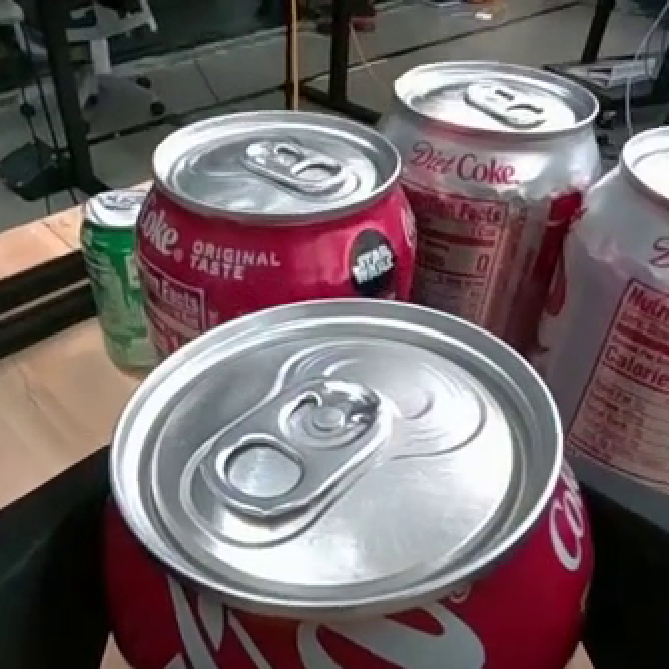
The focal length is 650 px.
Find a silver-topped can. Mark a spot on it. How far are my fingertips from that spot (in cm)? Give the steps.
Where the fingertips would meet: pixel (349, 470), depth ≈ 10.9 cm
Silver-topped can: pixel (111, 209), depth ≈ 42.7 cm
Ahead = object depth − fingertip depth = 42.7 − 10.9 = 31.8 cm
Right of the fingertips ≈ -12.6 cm
Down from the fingertips ≈ -11.7 cm
Total distance = √(ahead² + right² + down²) = √(31.8² + (-12.6)² + (-11.7)²) = 36.2 cm
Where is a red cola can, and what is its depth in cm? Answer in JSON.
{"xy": [347, 533], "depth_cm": 7.0}
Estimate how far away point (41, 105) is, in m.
3.00
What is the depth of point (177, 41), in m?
3.39
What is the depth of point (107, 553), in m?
0.08
